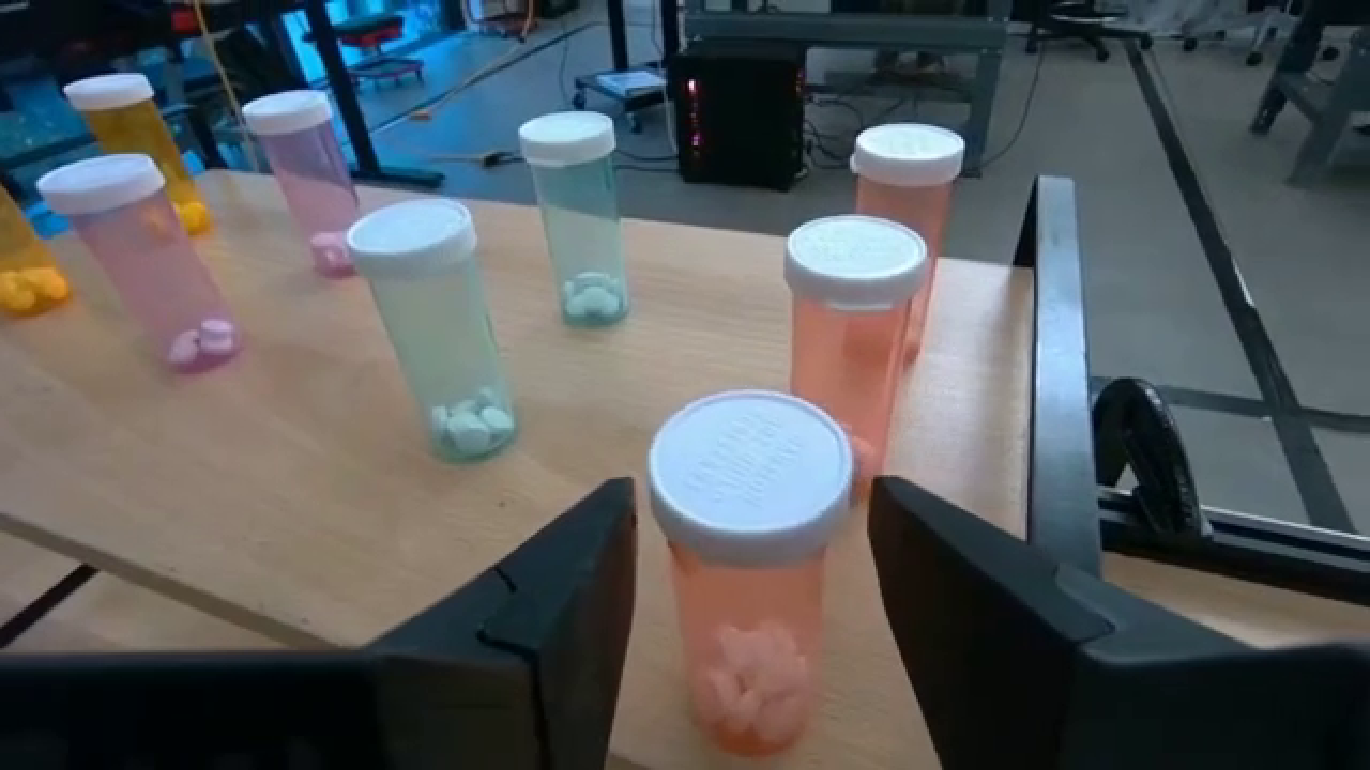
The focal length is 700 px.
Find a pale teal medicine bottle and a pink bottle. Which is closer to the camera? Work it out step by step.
Pale teal medicine bottle: pixel (412, 242), depth ≈ 14.3 cm
Pink bottle: pixel (108, 191), depth ≈ 18.2 cm
Comparison: 14.3 < 18.2
Closer to the camera: pale teal medicine bottle
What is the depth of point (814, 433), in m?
0.090
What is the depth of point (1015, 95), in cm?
340.2
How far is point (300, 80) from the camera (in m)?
3.452
